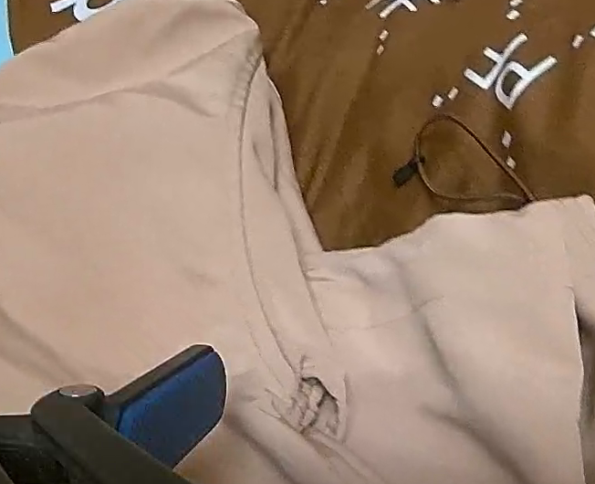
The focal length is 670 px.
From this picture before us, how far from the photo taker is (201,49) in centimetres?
29.9

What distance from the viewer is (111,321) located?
0.217 m

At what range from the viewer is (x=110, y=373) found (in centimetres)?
20.4

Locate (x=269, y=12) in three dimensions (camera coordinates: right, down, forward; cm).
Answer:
(-2.0, -13.6, 39.3)

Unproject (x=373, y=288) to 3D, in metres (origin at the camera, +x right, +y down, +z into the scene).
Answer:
(0.023, 0.014, 0.210)

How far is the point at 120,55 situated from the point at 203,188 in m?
0.093

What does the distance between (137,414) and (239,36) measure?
237 mm

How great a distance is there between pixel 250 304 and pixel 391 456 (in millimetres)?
70

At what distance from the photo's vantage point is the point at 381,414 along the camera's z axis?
18.4cm

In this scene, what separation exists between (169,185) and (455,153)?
0.348 ft

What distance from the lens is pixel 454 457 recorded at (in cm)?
16.3

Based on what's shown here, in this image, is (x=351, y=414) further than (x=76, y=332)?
No

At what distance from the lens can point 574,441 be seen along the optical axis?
5.68 inches

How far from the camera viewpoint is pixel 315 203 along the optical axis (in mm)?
285

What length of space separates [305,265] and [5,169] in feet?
0.437

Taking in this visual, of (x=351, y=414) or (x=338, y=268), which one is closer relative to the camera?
(x=351, y=414)

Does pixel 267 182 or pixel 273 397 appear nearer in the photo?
pixel 273 397

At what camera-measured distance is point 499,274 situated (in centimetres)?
18.1

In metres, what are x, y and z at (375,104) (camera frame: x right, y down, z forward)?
(0.033, -0.058, 0.285)

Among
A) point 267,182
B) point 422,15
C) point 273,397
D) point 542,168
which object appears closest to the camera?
point 273,397

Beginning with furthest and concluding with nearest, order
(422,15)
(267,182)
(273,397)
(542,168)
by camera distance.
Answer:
(422,15) → (267,182) → (542,168) → (273,397)

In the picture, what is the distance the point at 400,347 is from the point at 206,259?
0.247 feet

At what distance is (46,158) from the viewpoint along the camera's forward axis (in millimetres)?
265
